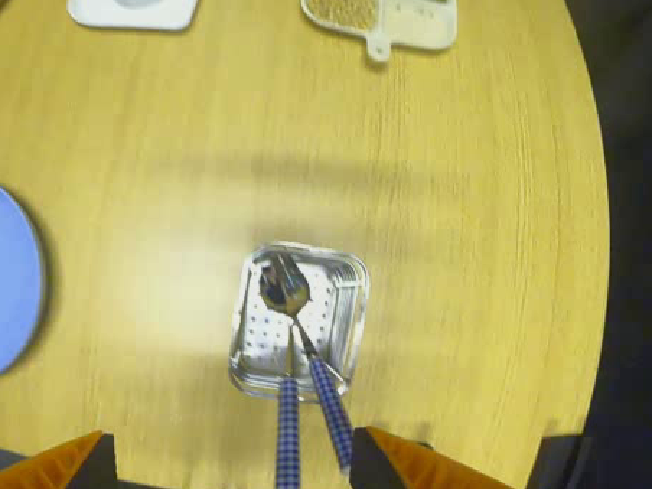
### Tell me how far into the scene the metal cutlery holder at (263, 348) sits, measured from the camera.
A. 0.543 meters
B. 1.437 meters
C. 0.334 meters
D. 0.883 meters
C

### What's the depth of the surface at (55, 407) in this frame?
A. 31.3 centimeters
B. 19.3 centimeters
A

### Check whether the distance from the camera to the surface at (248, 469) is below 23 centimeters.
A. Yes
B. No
B

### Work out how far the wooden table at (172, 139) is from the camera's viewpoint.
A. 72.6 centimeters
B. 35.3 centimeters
B

